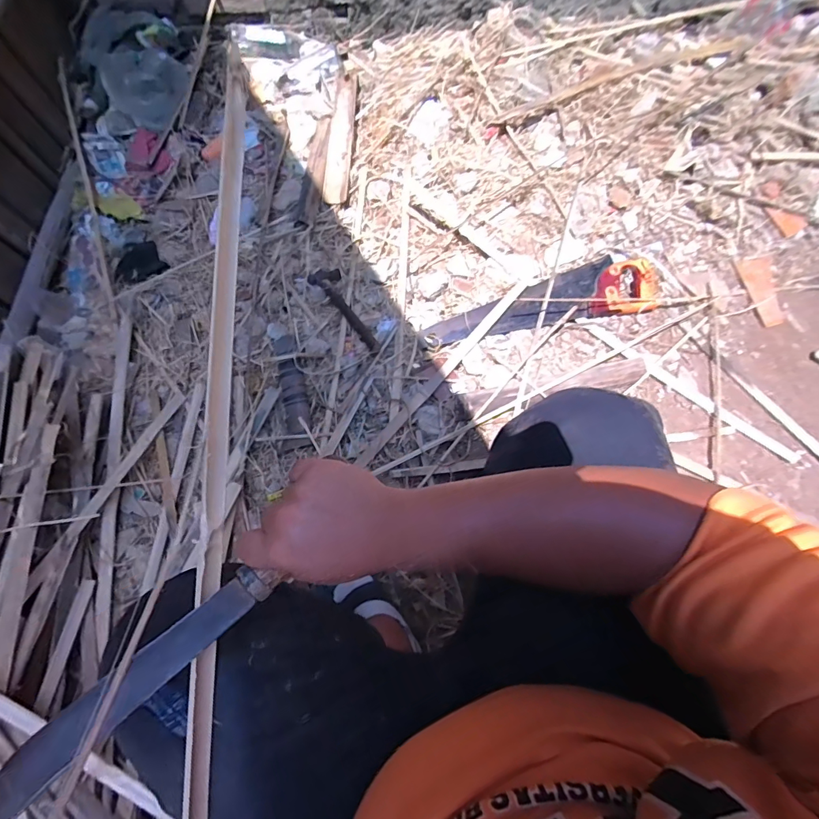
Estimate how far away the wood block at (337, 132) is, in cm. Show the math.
Endpoints: (349, 75), (333, 205)
Real size: about 31.1 cm
Apparent size = sqrt((349 - 333)^2 + (205 - 75)^2) = 131 px
Focal length: about 430 px
Depth = focal length * real size / apparent size = 430 * 31.1 / 131 = 102.1 cm
